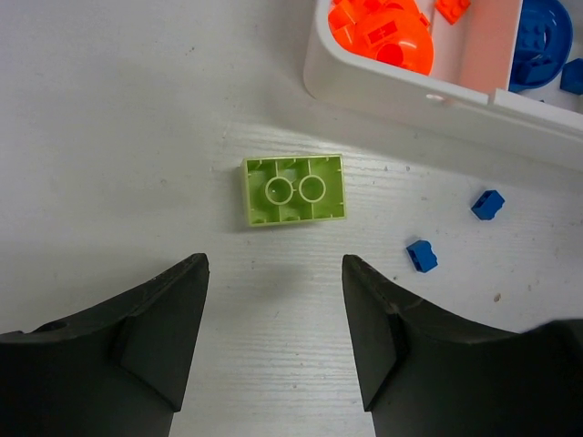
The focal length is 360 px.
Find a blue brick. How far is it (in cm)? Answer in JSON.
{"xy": [490, 202], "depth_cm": 20.7}
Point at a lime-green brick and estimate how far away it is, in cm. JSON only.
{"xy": [288, 190], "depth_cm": 16.7}
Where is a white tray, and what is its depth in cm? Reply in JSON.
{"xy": [465, 102], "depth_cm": 14.6}
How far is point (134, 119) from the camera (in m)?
0.17
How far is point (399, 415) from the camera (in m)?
0.08
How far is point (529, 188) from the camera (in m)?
0.22
